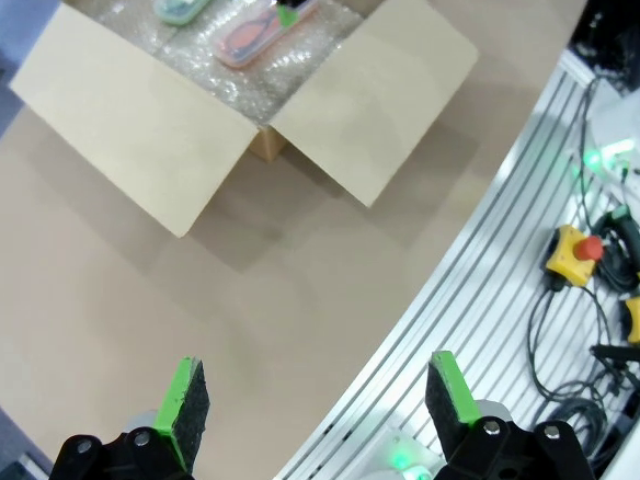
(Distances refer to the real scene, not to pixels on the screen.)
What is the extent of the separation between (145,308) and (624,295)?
825mm

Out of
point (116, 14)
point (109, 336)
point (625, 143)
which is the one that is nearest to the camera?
point (109, 336)

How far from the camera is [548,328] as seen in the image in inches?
23.52

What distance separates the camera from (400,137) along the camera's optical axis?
0.373 m

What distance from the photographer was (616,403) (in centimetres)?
58.7

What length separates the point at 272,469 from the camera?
0.402 m

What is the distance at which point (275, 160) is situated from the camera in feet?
1.488

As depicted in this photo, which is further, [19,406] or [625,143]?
[625,143]

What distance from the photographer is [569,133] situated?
65.7 centimetres

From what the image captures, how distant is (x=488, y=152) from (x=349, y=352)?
11.89 inches

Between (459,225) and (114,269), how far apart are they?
41.2 cm

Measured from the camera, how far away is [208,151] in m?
0.354

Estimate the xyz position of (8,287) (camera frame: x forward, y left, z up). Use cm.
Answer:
(41.0, 41.2, -5.9)

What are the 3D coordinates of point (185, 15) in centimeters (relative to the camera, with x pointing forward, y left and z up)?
(44.8, 17.5, 29.8)

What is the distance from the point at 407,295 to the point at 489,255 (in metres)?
0.247

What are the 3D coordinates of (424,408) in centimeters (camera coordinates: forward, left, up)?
(56.0, -16.2, -25.7)

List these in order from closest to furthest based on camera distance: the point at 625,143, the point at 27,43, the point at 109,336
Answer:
the point at 109,336 → the point at 625,143 → the point at 27,43

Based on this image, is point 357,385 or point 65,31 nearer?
point 65,31

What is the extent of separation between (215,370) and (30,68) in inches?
17.21

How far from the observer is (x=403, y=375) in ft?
1.858

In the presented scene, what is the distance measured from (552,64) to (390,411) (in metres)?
0.591

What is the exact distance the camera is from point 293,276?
0.436 metres
